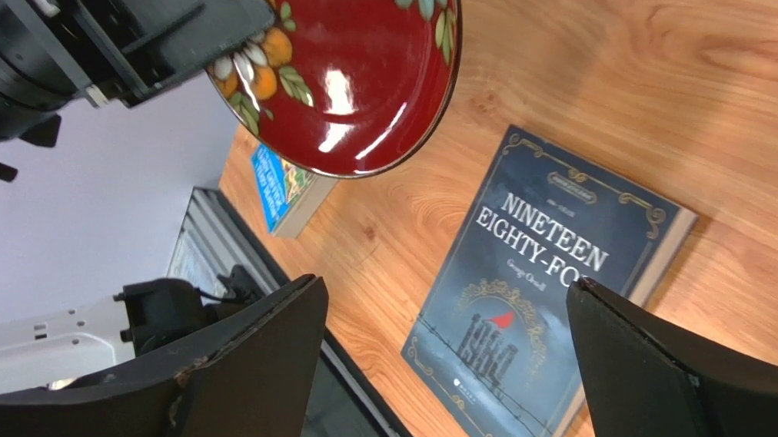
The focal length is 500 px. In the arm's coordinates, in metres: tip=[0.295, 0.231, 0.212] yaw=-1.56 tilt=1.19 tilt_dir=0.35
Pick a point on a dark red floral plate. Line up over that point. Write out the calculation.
Dark red floral plate: pixel (337, 84)
Where the gripper would land: (659, 303)
Gap right in the picture ≈ -0.095 m
Gap up in the picture ≈ 0.109 m
Picture right, in the arm's axes = (cos(yaw), sin(yaw)) = (cos(-1.56), sin(-1.56)) = (0.011, -1.000)
Picture up, in the arm's axes = (-sin(yaw), cos(yaw)) = (1.000, 0.011)
Move = gap right · picture right + gap up · picture up = -0.095 · (0.011, -1.000) + 0.109 · (1.000, 0.011) = (0.108, 0.096) m
Goal = tip + move = (0.295, 0.231) + (0.108, 0.096) = (0.403, 0.327) m
Distance to move = √(0.108² + 0.096²) = 0.144 m
Lined up to begin with (within 0.02 m)? 0.144 ≥ 0.02, so no
